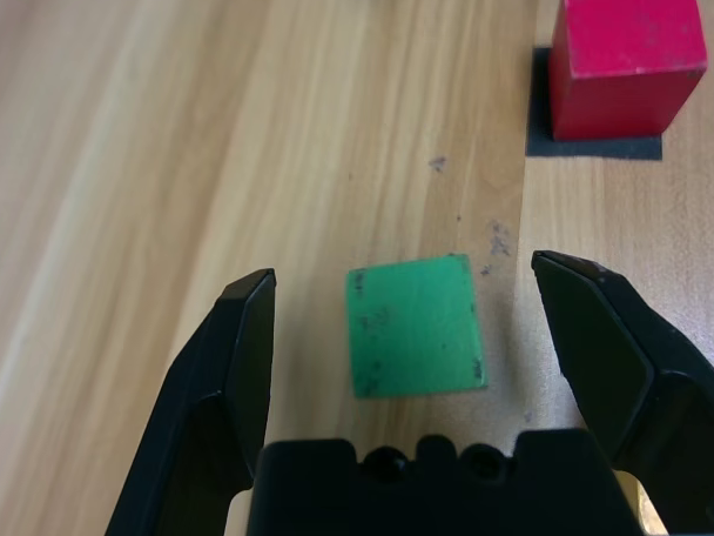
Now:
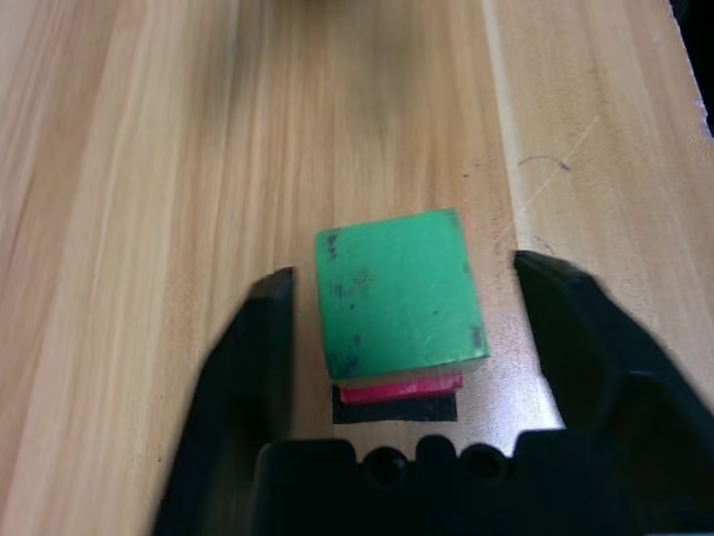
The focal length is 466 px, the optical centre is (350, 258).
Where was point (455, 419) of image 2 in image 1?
[665, 156]
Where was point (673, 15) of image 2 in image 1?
out of view
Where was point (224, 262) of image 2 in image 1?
[425, 20]
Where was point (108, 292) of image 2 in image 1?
[310, 43]
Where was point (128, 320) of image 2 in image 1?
[328, 65]
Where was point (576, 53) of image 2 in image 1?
out of view
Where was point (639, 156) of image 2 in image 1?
out of view
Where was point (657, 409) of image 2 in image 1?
on the gripper
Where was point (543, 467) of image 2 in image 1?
on the gripper
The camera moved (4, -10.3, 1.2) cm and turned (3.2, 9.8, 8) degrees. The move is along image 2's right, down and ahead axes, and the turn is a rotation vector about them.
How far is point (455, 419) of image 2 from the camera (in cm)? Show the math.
Same point in image 1: (665, 156)
Lens distortion: small
Corrected for the turn = (665, 156) rotated by (-3.2, -9.8, -8) degrees = (544, 158)
Parallax in y = 158 − 419 = -261 px
Pixels from centre = 158 − 258 = -100 px
Depth = (focal length × move down − pixels from centre × move ahead) / parallax = (466 × (-10.3) − (-100) × 1.2) / (-261) = (-4799.8 − (-120)) / (-261) = -4679.8 / (-261) = 17.9 cm
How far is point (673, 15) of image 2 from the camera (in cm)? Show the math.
Same point in image 1: out of view, so can't triangulate
Depth by eye ≈ 22.9 cm
